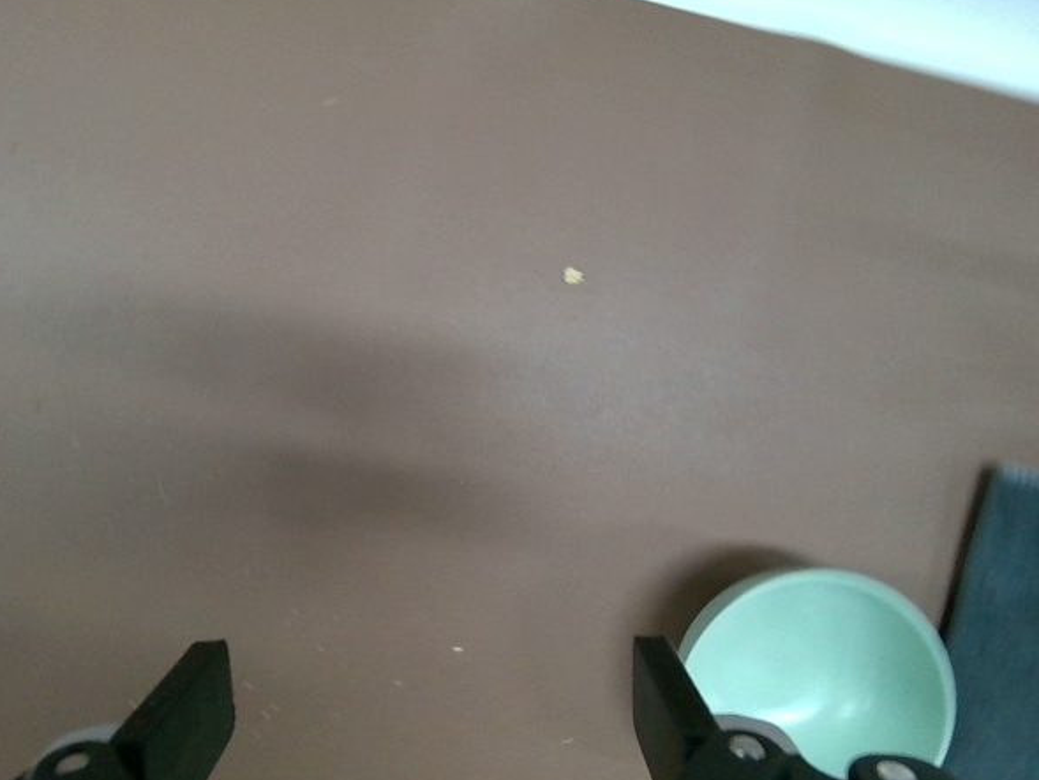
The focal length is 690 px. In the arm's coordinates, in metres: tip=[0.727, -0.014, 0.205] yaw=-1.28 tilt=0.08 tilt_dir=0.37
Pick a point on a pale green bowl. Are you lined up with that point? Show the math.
Pale green bowl: at (819, 671)
Where the gripper would land: (457, 496)
Offset right in the image ≈ 0.190 m
Offset up in the image ≈ -0.094 m
Image right, in the arm's axes = (cos(yaw), sin(yaw)) = (cos(-1.28), sin(-1.28)) = (0.287, -0.958)
Image up, in the arm's axes = (-sin(yaw), cos(yaw)) = (0.958, 0.287)
Move = offset right × image right + offset up × image up = 0.190 × (0.287, -0.958) + (-0.094) × (0.958, 0.287) = (-0.036, -0.209) m
New position = tip + move = (0.727, -0.014) + (-0.036, -0.209) = (0.691, -0.223) m
Length of the move = √((-0.036)² + (-0.209)²) = 0.212 m
Lined up (within 0.02 m)? 0.212 ≥ 0.02, so no
